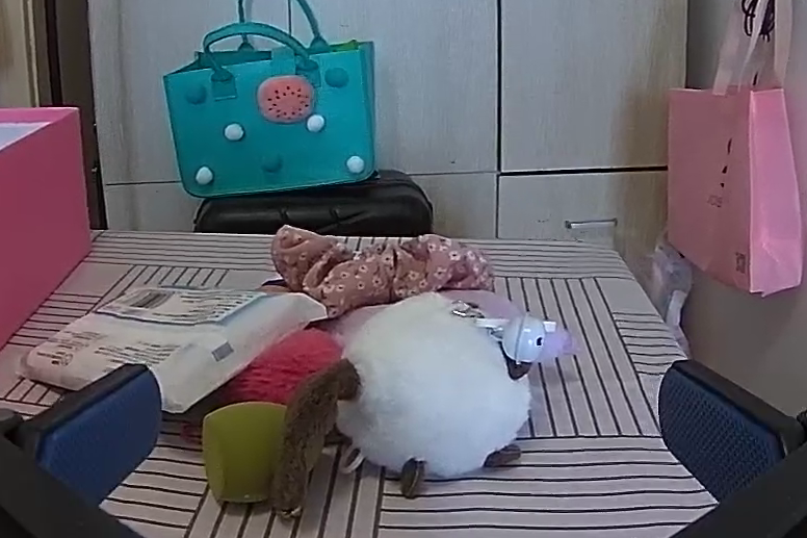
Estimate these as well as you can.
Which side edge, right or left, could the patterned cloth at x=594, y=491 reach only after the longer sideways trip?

left

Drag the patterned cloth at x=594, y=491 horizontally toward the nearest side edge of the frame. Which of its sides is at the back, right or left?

left

